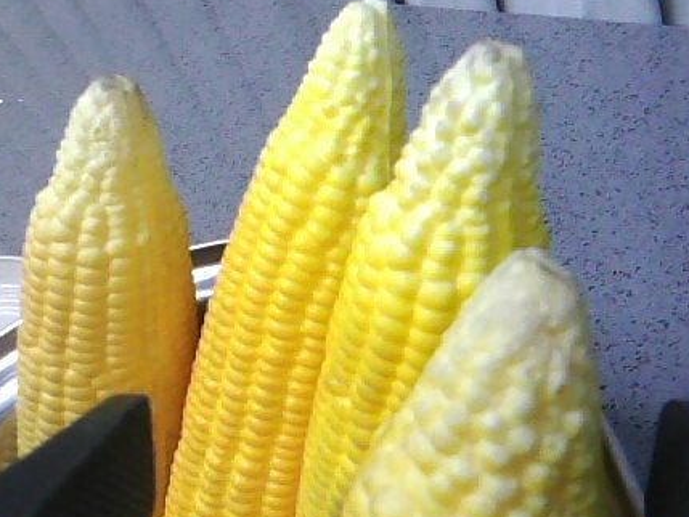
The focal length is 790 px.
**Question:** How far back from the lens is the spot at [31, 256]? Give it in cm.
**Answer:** 20.5 centimetres

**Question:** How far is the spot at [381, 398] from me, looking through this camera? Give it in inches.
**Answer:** 5.9 inches

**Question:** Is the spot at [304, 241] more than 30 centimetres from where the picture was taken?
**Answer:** No

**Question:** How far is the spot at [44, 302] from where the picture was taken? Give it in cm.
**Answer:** 20.8 centimetres

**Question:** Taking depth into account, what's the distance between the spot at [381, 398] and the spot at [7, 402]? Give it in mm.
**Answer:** 161 millimetres

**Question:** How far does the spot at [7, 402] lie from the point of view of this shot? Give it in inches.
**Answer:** 10.3 inches

